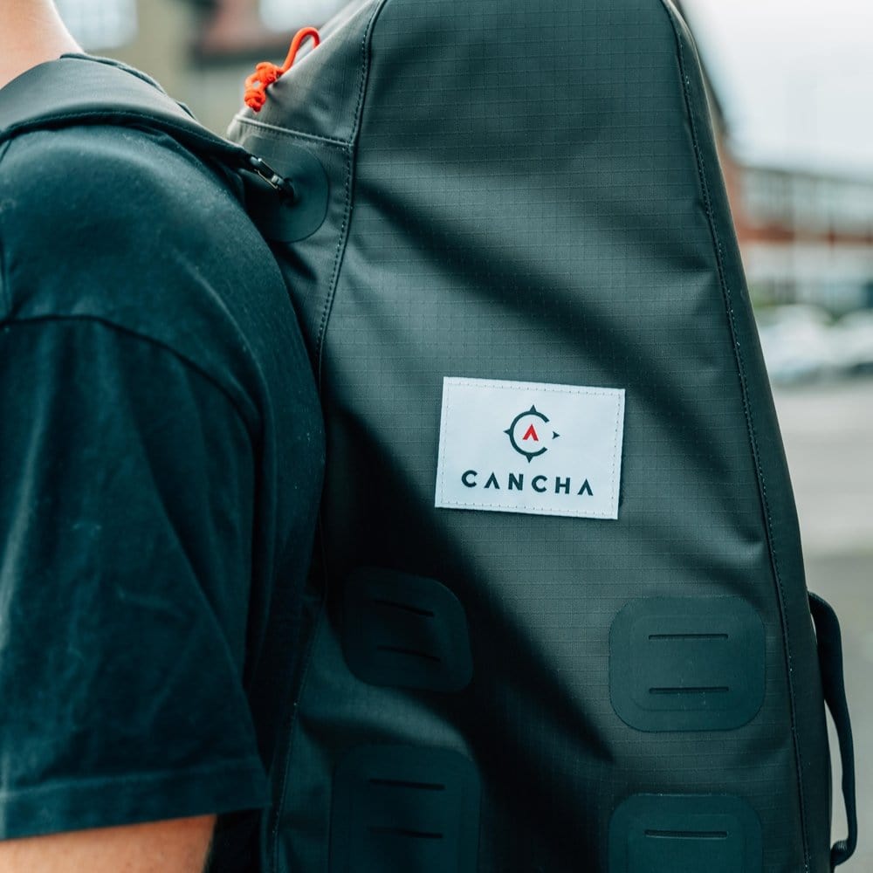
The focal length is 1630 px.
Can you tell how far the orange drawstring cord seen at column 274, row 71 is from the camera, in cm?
76 cm
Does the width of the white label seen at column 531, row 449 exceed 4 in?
no
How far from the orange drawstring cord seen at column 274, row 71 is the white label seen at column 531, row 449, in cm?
22 cm
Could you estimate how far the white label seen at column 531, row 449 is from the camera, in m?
0.71 m
